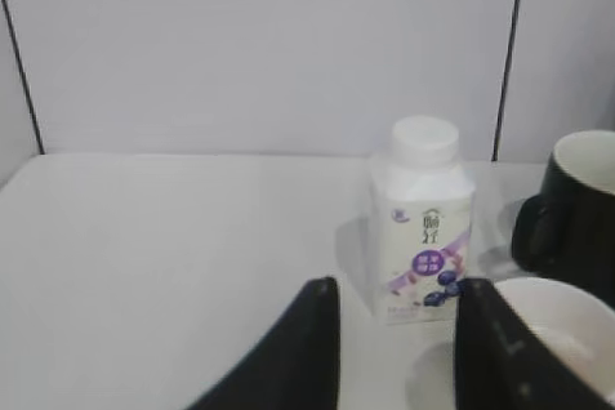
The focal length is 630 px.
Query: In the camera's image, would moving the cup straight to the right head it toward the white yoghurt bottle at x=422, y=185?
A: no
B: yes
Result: A
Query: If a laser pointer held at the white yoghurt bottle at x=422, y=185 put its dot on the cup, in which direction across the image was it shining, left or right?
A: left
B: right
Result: B
